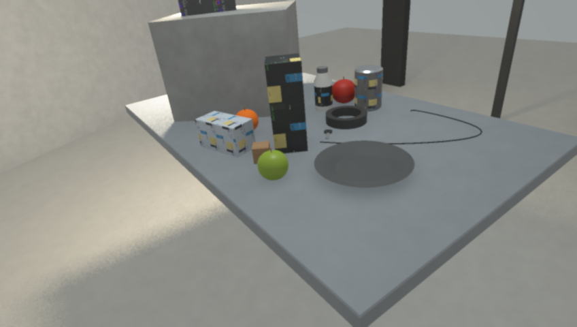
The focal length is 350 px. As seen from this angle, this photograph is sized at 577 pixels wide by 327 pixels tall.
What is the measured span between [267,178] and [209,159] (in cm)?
18.7

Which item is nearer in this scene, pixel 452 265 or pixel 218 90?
pixel 218 90

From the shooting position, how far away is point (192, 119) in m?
1.004

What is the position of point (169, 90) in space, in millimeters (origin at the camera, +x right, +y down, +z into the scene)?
(-331, -204, 968)

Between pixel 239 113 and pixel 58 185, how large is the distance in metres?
1.733

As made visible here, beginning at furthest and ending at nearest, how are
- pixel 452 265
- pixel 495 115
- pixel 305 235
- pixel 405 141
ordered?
pixel 495 115
pixel 452 265
pixel 405 141
pixel 305 235

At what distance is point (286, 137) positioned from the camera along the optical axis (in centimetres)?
74.7

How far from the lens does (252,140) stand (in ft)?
2.606

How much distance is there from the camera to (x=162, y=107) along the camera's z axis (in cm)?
114.2

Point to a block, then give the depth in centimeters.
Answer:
[259, 149], 71.8 centimeters

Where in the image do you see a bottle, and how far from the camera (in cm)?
[323,90], 94.2 cm

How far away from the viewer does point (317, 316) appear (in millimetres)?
1108

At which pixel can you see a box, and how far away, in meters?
[226,133], 0.755 meters

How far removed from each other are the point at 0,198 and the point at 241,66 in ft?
6.267

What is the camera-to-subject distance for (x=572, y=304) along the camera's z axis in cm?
106.1

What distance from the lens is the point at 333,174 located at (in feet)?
2.126

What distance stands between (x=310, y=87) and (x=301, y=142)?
490mm

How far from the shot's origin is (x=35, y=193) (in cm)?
199.9

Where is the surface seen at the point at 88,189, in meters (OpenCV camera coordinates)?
(-1.146, 0.146, 1.983)

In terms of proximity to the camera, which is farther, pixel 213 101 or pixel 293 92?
pixel 213 101
